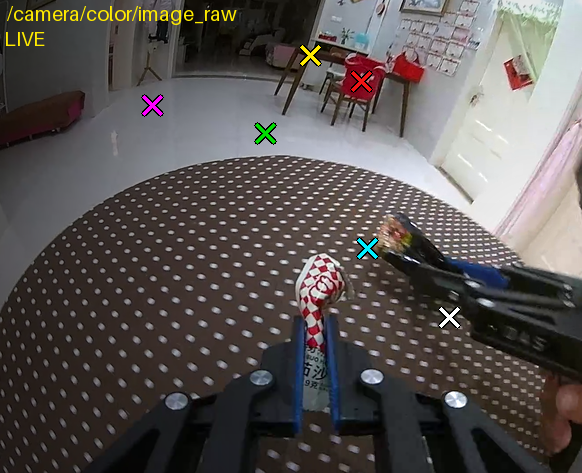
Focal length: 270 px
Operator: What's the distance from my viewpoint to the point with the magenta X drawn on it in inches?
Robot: 91.9 inches
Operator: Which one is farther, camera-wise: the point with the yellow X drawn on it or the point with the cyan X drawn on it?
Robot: the point with the yellow X drawn on it
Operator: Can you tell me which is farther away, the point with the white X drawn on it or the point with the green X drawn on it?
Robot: the point with the green X drawn on it
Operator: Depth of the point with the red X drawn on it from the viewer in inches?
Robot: 87.3 inches
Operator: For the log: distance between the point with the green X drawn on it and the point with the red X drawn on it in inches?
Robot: 42.0 inches
